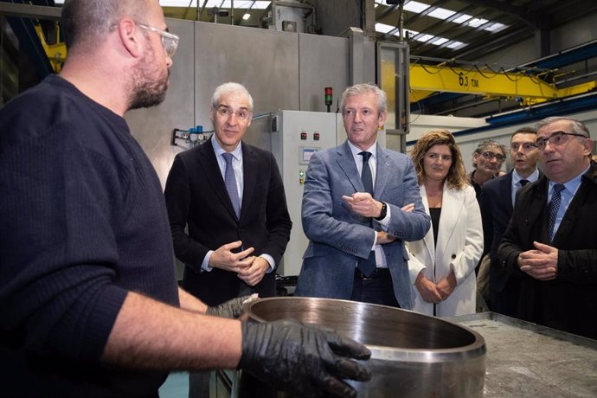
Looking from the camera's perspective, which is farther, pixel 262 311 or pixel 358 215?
pixel 358 215

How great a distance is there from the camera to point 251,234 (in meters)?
1.96

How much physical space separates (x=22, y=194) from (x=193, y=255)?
3.96 ft

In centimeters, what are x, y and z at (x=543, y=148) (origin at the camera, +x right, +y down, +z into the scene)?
(109, -23, 212)

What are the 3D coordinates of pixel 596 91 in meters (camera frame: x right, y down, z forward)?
(3.60, -1.30, 5.75)

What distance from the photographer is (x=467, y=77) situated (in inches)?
267

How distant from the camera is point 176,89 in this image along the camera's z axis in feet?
13.1

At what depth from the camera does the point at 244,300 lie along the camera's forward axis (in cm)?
118

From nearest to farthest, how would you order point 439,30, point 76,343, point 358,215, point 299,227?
point 76,343
point 358,215
point 299,227
point 439,30

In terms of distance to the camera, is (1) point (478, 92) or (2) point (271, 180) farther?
(1) point (478, 92)

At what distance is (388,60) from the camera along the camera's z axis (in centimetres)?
457

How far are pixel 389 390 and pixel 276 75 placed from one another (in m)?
3.91

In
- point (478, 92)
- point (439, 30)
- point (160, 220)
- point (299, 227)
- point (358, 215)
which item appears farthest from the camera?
point (439, 30)

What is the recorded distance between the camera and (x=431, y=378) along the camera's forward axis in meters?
0.73

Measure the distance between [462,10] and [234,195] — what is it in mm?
8333

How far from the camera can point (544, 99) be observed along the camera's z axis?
8188 millimetres

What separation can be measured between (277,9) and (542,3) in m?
6.48

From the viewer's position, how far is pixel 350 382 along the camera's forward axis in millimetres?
748

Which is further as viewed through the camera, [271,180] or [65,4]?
[271,180]

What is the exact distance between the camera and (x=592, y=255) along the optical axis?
1808 mm

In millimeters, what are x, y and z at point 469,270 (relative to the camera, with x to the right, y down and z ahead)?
(796, 333, 2219)

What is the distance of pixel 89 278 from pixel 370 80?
4.22 meters

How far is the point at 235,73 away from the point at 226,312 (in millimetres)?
3396
